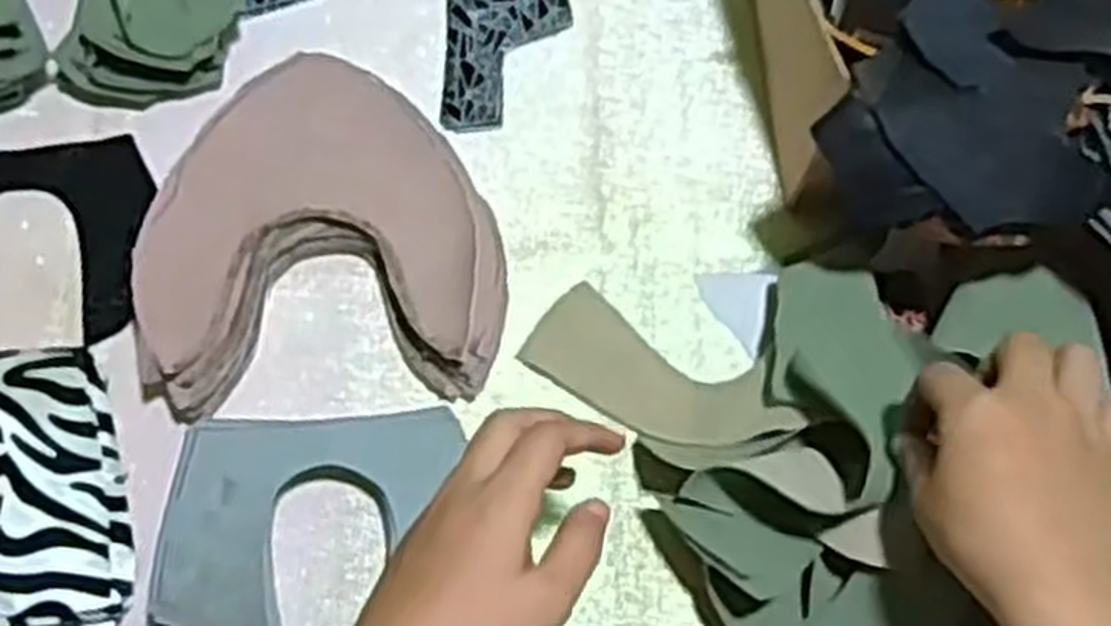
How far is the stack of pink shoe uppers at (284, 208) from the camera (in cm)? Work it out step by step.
Endpoints: (131, 264), (506, 267)
Actual span ≈ 18.9 cm
Span in the image = √((506 − 131)² + (267 − 264)²) = 375 px
Focal length ≈ 1220 px
Distance from the camera = focal length × actual span ÷ span in the image = 1220 × 18.9 ÷ 375 = 61.5 cm
